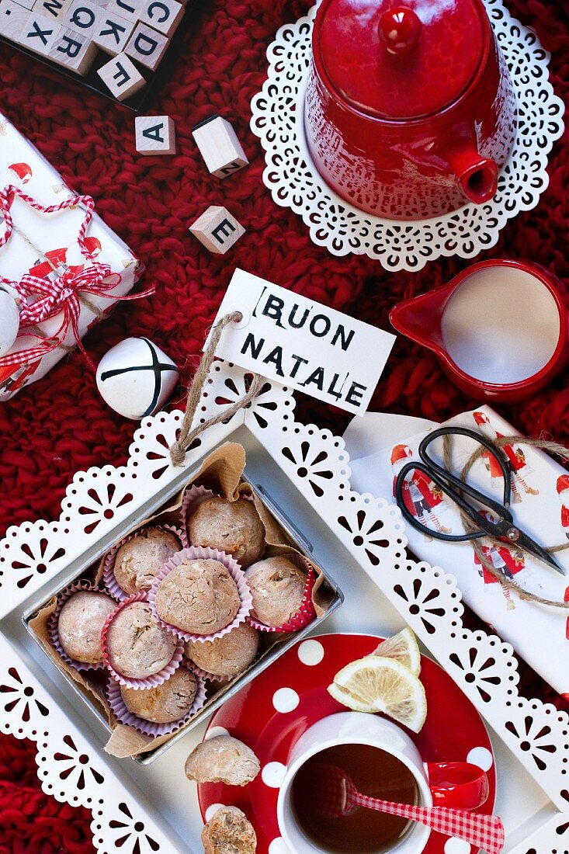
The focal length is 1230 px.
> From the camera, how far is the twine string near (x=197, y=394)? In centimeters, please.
~64.2 cm
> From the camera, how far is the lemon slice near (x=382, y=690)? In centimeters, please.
~63.7 cm
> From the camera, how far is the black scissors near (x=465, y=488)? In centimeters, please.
~67.2 cm
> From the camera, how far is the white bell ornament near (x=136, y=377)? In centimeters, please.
~67.0 cm
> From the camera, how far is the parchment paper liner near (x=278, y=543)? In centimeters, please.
~64.2 cm
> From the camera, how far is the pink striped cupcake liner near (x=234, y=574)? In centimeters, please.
~63.2 cm
